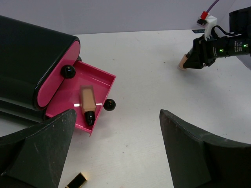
Is it the case that the point at column 144, row 116 lies farther from the camera than the beige black-capped foundation tube near column 88, row 102? Format: JSON
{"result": true}
Estimate the distance that separates the point at column 108, row 59 and the beige black-capped foundation tube near column 88, row 102. [centimetres] Format: JSON
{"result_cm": 27.8}
How far is the point at column 60, row 72 from me, looking through this camera, in centimetres? Format: JSON
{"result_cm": 31.4}
